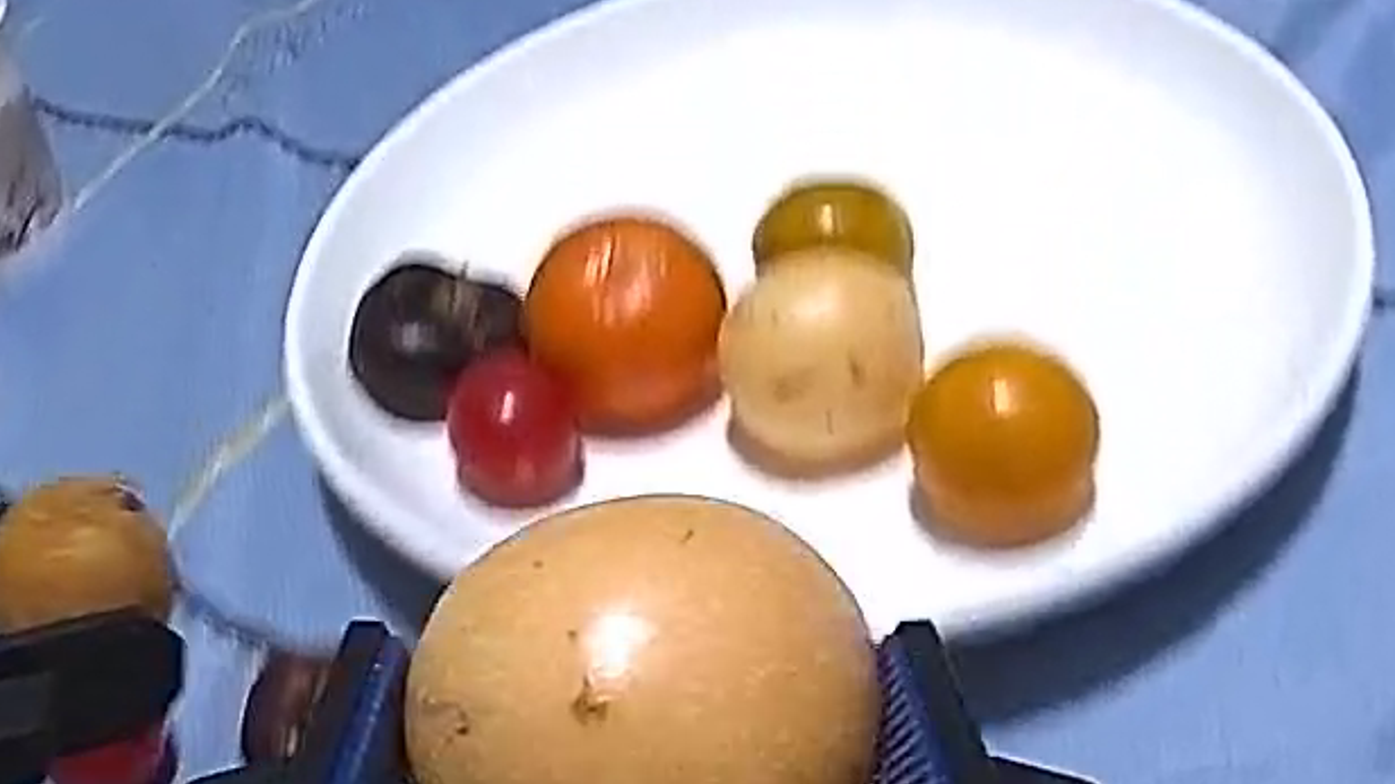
With columns numbered from the left edge, is the column shift that would bring the tomato at (1007, 437) to the centre negative or positive?
negative
To stop the tomato at (1007, 437) from being pushed sideways into the pale yellow round fruit at (643, 690), which side of the tomato at (1007, 437) should a stopper go on, left or right, as the camera sees it?
left
